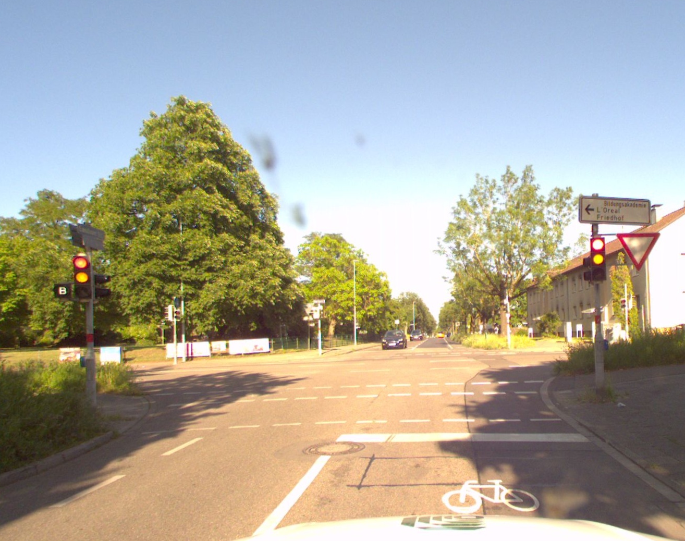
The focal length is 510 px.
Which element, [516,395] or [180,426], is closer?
[180,426]

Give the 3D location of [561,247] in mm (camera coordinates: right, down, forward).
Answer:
(17909, -1962, 39068)

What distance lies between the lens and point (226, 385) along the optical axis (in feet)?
51.1

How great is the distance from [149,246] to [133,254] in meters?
0.98

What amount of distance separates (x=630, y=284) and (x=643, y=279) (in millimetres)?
5232

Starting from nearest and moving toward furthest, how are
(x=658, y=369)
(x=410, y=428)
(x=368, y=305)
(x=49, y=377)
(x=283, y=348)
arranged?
(x=410, y=428), (x=658, y=369), (x=49, y=377), (x=283, y=348), (x=368, y=305)

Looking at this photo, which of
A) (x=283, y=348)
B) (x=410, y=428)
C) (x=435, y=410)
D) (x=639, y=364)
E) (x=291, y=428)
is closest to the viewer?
(x=410, y=428)

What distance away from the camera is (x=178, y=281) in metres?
32.8

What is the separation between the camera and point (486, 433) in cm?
665

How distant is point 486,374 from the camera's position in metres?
14.3

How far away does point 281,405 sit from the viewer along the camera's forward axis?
10.6m

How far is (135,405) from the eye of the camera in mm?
12640

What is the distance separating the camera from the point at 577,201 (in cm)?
908

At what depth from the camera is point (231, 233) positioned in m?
34.2

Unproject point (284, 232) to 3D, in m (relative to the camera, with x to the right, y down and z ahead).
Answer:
(-4.47, -3.04, 44.93)

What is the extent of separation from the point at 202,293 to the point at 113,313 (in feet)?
18.4

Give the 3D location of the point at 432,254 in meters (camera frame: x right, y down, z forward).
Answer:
(7.14, -1.21, 38.78)

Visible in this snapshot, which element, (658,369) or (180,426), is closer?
(180,426)

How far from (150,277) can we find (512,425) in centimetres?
2782

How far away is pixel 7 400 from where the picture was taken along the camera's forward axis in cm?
774

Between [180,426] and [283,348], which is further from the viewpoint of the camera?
[283,348]

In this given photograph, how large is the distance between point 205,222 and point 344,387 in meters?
22.1

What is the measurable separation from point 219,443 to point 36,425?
233cm
